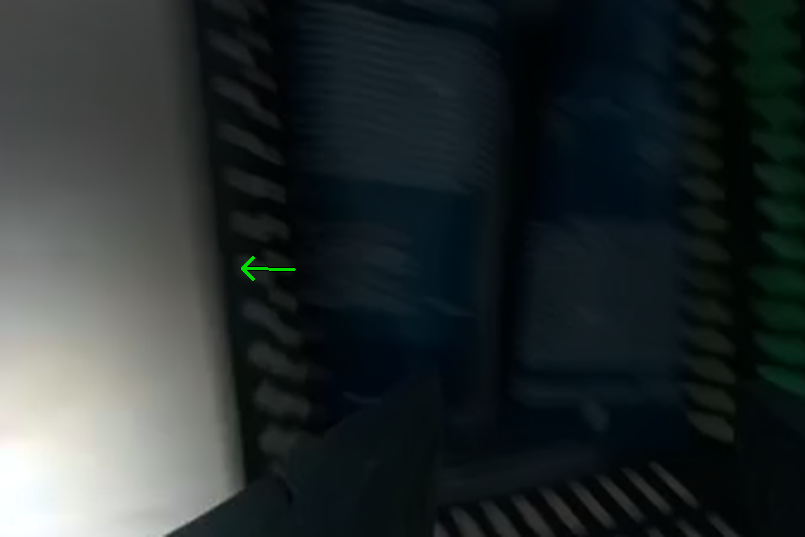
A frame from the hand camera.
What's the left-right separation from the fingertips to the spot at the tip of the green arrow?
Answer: Left 0.050 meters.
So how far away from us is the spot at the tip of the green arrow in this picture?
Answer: 0.110 meters.
